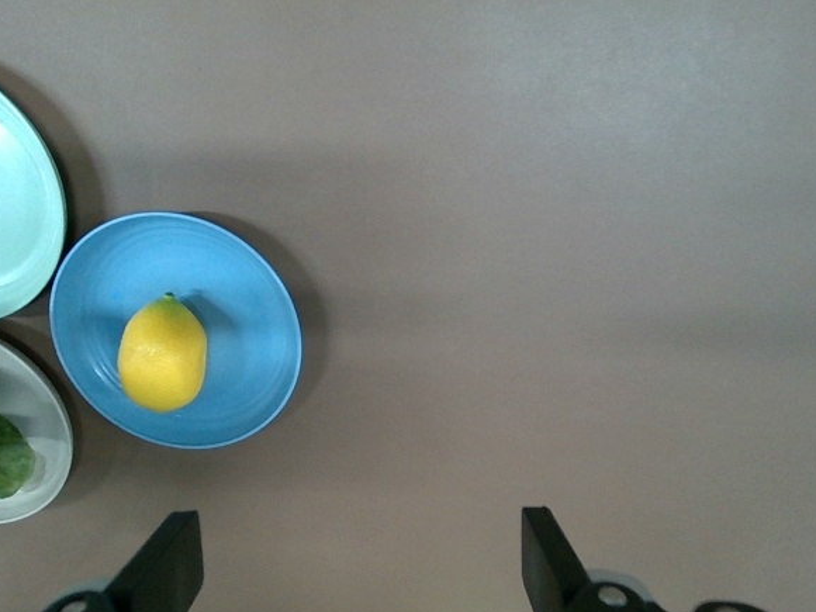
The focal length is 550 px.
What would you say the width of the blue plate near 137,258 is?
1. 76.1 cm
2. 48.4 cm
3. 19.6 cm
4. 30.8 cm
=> 3
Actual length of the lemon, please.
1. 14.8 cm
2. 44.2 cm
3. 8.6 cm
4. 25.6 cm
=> 3
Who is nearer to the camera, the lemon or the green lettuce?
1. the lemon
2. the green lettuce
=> 1
